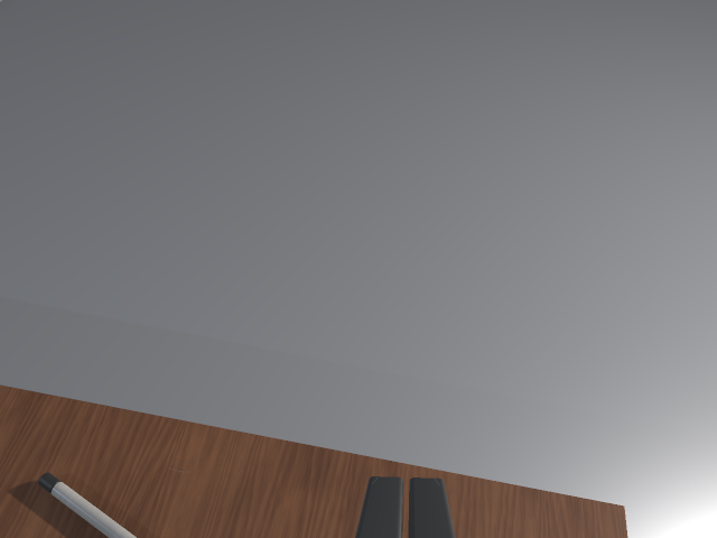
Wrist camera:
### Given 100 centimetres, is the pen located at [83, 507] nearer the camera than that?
Yes

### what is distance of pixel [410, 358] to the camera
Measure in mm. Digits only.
1606

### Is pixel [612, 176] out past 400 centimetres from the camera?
No

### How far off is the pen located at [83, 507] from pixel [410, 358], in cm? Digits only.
113.3

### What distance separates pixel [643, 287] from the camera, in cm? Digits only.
184.8

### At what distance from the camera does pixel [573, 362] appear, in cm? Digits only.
165.2

